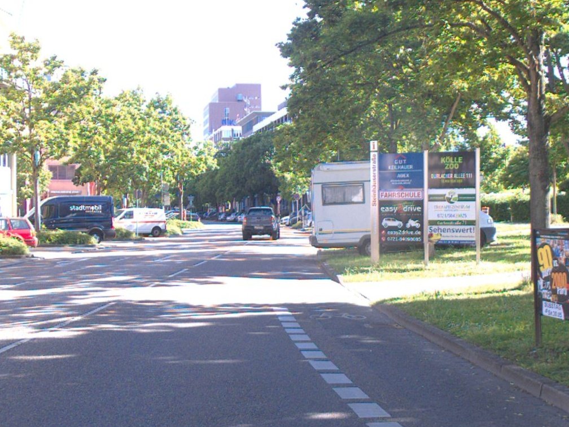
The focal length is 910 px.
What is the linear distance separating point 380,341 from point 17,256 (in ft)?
83.7

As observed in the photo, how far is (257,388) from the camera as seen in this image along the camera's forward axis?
827cm

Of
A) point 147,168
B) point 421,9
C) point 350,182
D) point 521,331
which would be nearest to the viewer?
point 521,331

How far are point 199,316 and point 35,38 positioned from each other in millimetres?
32853

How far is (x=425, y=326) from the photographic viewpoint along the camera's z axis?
1204cm

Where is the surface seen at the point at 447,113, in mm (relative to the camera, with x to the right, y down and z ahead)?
(4930, -2872, 27773)

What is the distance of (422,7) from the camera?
50.5 ft

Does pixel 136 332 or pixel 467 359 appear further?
pixel 136 332

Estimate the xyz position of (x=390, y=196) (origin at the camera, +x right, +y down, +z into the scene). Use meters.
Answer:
(2.79, -0.42, 24.03)

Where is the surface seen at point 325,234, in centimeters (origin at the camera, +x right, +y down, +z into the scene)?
(130, 63, 2880)

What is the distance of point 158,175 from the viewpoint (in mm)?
70782

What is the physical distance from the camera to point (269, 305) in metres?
15.9

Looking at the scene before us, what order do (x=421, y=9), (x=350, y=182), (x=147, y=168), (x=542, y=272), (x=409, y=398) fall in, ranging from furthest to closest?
(x=147, y=168), (x=350, y=182), (x=421, y=9), (x=542, y=272), (x=409, y=398)

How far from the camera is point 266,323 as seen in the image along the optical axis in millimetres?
13196

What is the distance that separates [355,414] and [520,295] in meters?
8.72

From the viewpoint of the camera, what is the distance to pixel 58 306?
50.9 ft

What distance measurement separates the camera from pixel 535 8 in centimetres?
1410

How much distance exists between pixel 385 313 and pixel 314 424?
7.85 m

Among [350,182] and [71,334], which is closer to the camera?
[71,334]

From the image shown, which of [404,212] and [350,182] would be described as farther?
[350,182]

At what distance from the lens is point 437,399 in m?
7.85

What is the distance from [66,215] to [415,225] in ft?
88.7

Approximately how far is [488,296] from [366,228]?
44.9ft
